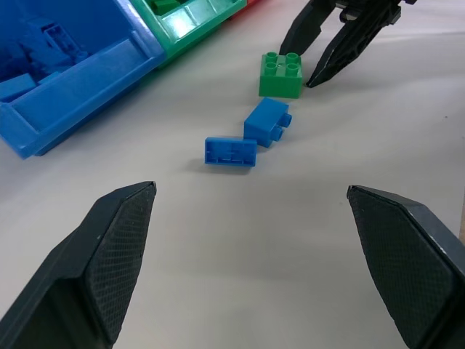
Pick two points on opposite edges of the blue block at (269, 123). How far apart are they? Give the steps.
Real size: about 2.4 cm
Opposite edges: (252, 112), (282, 132)
Size in pixels = sqrt((282 - 252)^2 + (132 - 112)^2) = 36 px
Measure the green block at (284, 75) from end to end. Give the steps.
Real size: about 3.1 cm
Opposite edges: (261, 74), (302, 76)
Size in pixels = sqrt((302 - 261)^2 + (76 - 74)^2) = 41 px
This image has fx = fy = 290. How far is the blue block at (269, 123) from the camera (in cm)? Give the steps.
Distance = focal length * real size / size in pixels = 290 * 2.4 / 36 = 19.3 cm
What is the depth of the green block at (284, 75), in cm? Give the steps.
Distance = focal length * real size / size in pixels = 290 * 3.1 / 41 = 21.9 cm
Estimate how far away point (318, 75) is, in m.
0.226
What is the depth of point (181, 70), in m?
0.254
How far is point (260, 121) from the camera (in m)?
0.184
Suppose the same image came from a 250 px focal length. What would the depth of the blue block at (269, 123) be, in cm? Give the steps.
Distance = focal length * real size / size in pixels = 250 * 2.4 / 36 = 16.7 cm
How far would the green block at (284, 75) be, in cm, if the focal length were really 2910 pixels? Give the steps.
Distance = focal length * real size / size in pixels = 2910 * 3.1 / 41 = 220.0 cm
